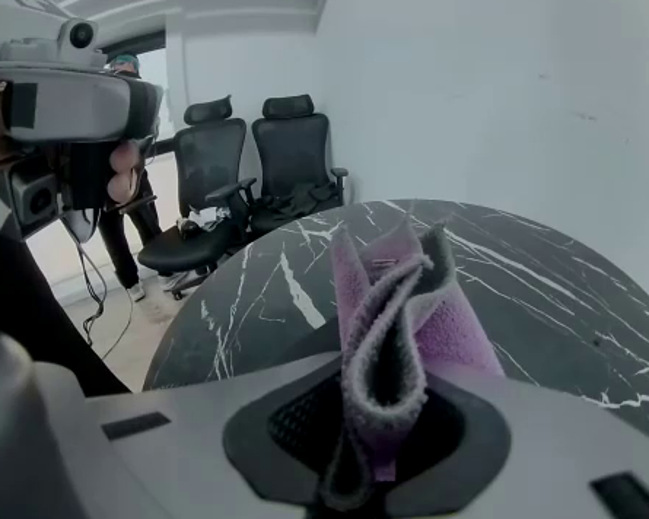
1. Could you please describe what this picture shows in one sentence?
A gripper holds a purple and grey cloth over a round dark marble-patterned table, with two black office chairs, a person and another piece of robotic equipment in the background.
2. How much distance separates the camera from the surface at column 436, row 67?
~51.6 cm
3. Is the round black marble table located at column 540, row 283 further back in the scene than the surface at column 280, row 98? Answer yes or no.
no
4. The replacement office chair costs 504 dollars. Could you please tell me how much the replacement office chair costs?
The replacement office chair costs 504 dollars.
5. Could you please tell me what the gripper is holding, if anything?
A purple and grey cloth.
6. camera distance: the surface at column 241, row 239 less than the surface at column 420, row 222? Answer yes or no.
no
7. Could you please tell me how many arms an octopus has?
An octopus has eight arms.
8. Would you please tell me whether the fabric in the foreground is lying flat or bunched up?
It is bunched up and folded.
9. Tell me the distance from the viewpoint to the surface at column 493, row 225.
~39.6 cm
